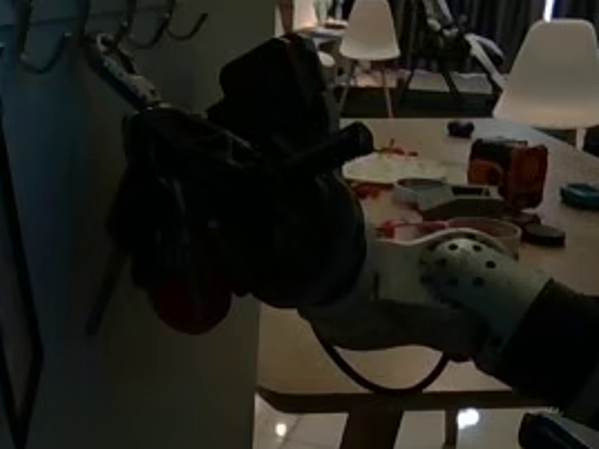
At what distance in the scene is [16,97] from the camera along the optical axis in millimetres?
305

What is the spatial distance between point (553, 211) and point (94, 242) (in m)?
0.815

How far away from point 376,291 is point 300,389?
0.220 metres

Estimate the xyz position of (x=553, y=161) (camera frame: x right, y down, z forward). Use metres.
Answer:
(0.347, -0.082, 1.304)

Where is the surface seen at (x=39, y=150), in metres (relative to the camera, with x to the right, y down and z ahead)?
(-0.095, -0.027, 0.324)

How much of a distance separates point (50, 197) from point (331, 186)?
125 millimetres

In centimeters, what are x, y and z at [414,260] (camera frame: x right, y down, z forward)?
(5.7, 1.9, 46.4)

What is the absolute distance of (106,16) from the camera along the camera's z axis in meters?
0.357

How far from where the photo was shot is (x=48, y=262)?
339 mm

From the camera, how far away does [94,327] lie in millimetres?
382

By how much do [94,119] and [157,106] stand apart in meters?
0.030

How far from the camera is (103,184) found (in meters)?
0.378

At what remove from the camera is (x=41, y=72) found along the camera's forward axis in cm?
31.7

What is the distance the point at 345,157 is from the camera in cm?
37.3

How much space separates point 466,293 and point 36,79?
0.241 meters

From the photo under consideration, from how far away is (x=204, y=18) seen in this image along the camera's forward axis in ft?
1.476

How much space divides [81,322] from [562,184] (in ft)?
3.033

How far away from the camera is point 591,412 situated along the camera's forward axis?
1.465 ft
